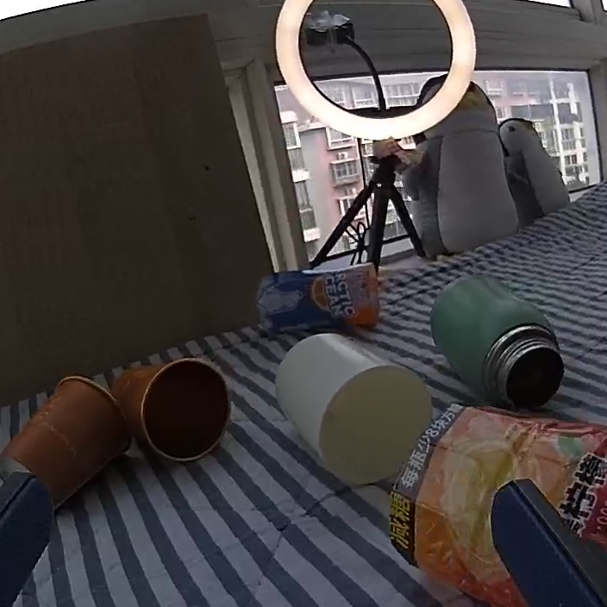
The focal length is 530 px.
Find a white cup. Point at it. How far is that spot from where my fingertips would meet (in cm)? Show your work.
Where the fingertips would meet: pixel (269, 458), depth ≈ 13.1 cm
White cup: pixel (364, 410), depth ≈ 29.3 cm
Forward = object depth - fingertip depth = 29.3 - 13.1 = 16.2 cm
Right of the fingertips ≈ 5.3 cm
Down from the fingertips ≈ 1.6 cm
Straight-line distance = √(forward² + right² + down²) = √(16.2² + 5.3² + 1.6²) = 17.1 cm
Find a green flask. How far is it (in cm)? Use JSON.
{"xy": [497, 341], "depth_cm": 32.9}
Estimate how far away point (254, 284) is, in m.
0.65
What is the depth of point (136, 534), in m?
0.30
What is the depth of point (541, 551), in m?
0.08
